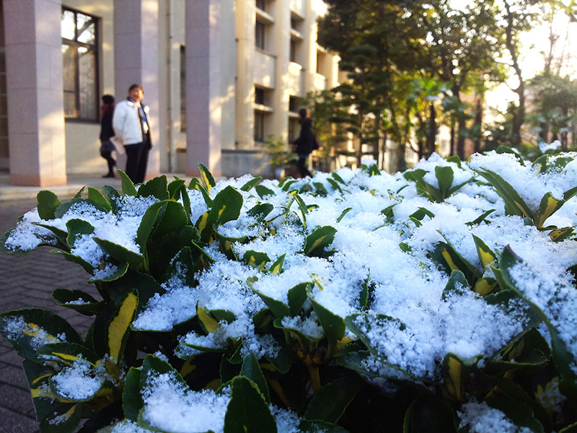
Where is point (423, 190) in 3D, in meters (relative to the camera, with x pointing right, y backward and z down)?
(0.53, -1.78, -0.10)

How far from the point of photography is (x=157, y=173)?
11352mm

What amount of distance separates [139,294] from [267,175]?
15889 mm

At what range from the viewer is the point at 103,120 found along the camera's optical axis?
34.2ft

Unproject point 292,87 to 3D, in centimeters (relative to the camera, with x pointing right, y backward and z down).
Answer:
(20, -2241, -640)

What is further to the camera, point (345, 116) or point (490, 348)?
point (345, 116)

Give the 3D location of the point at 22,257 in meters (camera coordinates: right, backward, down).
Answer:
(-3.08, -5.23, 0.48)

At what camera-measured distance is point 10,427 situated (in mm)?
2176

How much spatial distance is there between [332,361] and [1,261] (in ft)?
18.0

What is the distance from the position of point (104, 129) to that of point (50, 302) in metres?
7.52

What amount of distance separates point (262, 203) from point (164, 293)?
0.39 meters

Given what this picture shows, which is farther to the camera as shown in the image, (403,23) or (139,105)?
(403,23)

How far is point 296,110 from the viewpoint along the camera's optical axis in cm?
2442

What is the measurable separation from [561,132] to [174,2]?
1465cm

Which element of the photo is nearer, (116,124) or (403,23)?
(116,124)

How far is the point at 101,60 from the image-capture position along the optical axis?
1248cm

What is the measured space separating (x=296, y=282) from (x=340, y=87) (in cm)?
1867

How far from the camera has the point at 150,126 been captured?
10.5 m

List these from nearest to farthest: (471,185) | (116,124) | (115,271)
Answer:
1. (115,271)
2. (471,185)
3. (116,124)

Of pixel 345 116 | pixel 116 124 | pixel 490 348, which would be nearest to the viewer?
pixel 490 348

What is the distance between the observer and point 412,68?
18000 mm

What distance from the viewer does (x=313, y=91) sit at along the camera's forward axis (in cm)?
2303

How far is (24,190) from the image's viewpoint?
25.8ft
